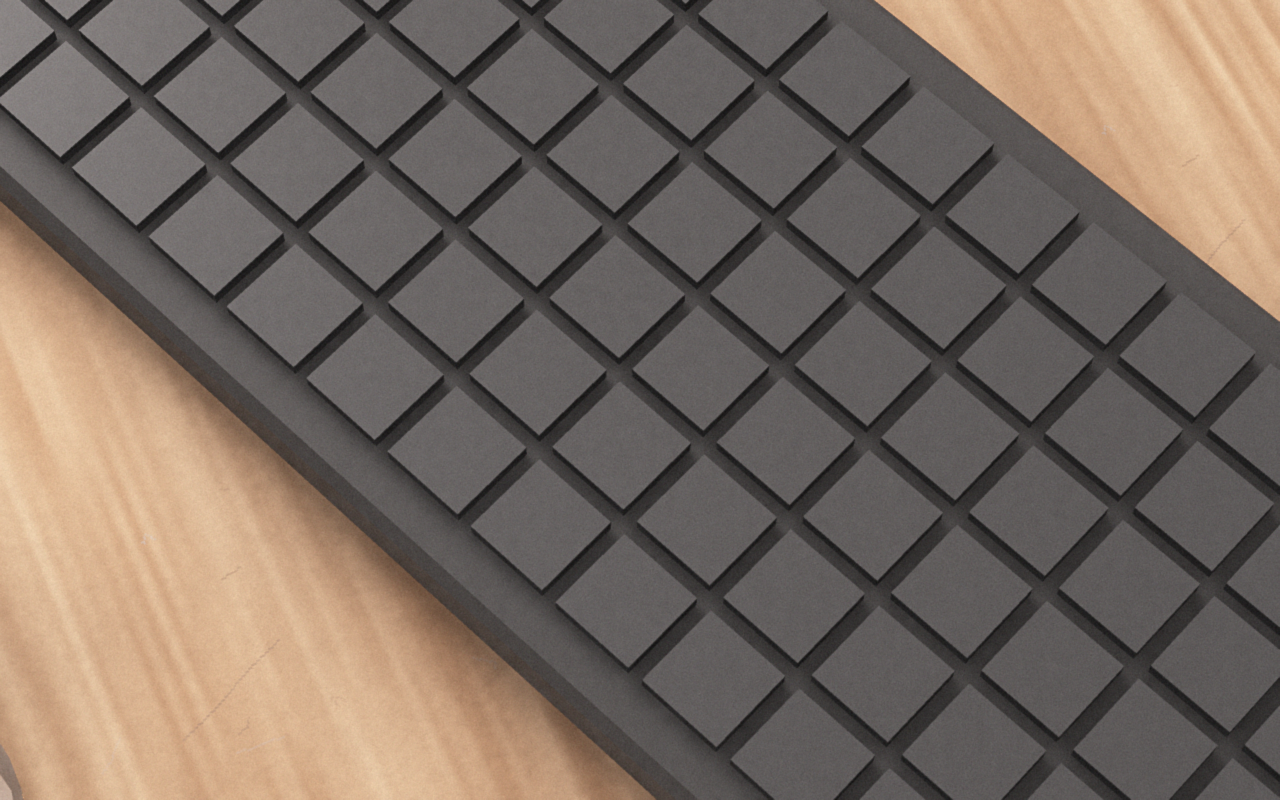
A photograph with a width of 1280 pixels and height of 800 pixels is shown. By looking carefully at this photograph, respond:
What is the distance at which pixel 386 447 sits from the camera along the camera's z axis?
50.1cm

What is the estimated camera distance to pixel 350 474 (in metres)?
0.499

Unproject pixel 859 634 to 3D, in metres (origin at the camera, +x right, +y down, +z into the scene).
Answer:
(0.035, 0.037, 0.485)

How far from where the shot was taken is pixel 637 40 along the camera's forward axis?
52.8 centimetres

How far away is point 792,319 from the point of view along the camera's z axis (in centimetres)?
50.7

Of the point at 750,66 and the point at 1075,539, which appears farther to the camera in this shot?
the point at 750,66

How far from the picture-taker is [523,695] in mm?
499

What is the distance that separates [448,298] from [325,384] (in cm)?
2.5

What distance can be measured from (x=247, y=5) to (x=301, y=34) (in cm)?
1.3

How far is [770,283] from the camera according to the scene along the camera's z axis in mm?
509

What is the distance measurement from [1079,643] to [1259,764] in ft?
0.110

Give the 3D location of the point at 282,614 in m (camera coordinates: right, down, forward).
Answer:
(-0.059, 0.035, 0.504)

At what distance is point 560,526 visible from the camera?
492 millimetres

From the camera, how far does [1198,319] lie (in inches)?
19.95

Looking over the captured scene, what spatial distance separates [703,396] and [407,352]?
5.0 cm

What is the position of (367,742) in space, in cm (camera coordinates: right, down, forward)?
(-4.4, 5.6, 49.6)

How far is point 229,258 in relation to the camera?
0.511 m

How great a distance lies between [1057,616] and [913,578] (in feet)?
0.078

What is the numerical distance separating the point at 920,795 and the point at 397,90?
0.151 m
